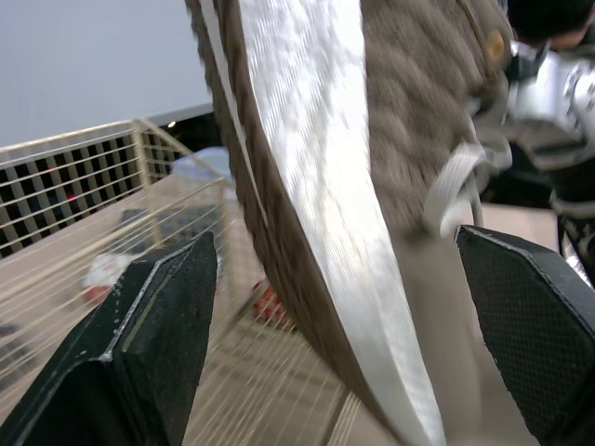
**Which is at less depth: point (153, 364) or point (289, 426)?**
Point (153, 364)

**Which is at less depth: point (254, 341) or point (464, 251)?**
Point (464, 251)

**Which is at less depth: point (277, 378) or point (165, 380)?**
Point (165, 380)

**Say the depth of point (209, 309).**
Roughly 9.6 centimeters

